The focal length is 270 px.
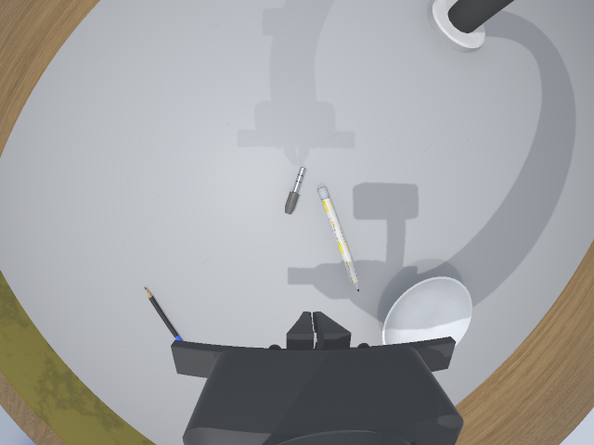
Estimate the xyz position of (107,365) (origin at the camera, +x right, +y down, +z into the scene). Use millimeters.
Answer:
(-331, 250, 347)

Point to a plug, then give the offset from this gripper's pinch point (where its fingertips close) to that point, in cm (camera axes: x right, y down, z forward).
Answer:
(293, 194), offset (-1.2, -8.2, 15.0)

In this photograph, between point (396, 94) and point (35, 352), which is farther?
point (35, 352)

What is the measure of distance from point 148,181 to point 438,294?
40.3 cm

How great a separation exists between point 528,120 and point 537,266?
0.235 meters

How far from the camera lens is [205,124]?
29.5cm

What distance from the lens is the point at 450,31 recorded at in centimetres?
25.5

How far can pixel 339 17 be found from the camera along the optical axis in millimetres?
274

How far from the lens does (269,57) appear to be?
0.929 feet

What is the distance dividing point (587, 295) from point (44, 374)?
2.742 m

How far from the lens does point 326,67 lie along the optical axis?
0.285 metres

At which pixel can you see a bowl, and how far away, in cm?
(429, 312), 32.4 cm

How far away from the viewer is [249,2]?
270mm

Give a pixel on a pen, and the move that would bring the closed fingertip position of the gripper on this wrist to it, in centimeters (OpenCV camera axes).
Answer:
(339, 236), offset (3.9, -3.5, 15.7)

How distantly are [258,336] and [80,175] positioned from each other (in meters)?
0.343

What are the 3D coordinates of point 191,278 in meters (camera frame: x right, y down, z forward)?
(-0.133, 0.071, 0.321)

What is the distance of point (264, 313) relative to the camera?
0.327 meters

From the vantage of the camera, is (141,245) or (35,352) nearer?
(141,245)

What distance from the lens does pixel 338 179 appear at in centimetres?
30.4

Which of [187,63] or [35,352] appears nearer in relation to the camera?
[187,63]
